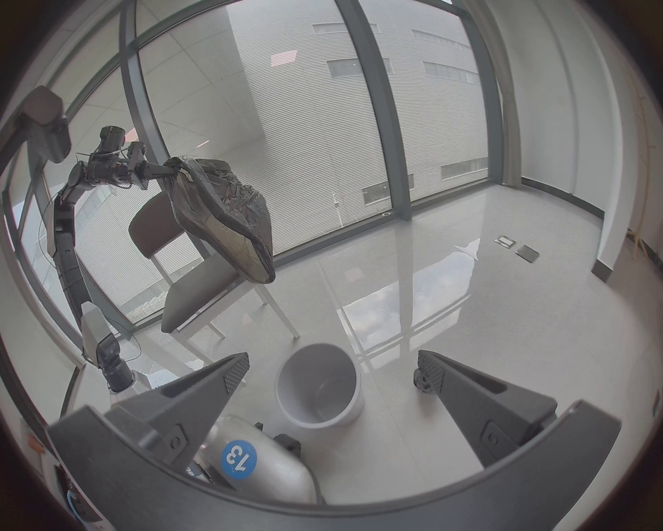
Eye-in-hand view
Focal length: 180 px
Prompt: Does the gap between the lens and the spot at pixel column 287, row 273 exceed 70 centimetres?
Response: yes

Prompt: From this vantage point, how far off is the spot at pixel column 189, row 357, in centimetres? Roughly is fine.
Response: 82 centimetres

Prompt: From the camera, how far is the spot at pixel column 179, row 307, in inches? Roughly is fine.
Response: 18 inches

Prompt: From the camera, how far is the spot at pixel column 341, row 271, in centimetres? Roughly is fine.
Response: 109 centimetres

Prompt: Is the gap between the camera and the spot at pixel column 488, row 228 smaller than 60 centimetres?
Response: no

